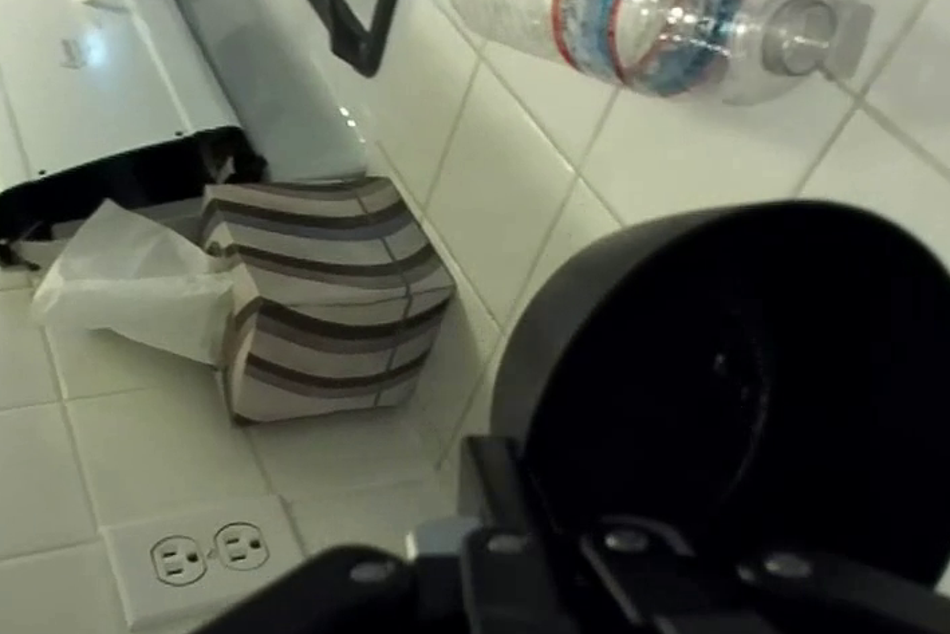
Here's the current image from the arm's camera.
From this photo, how wide is the striped tissue box (centimeters)? Leave out the unit. Answer: 13.5
Can you tell how far the striped tissue box is from the camera (centimeters)? Leave out the unit. Answer: 57.9
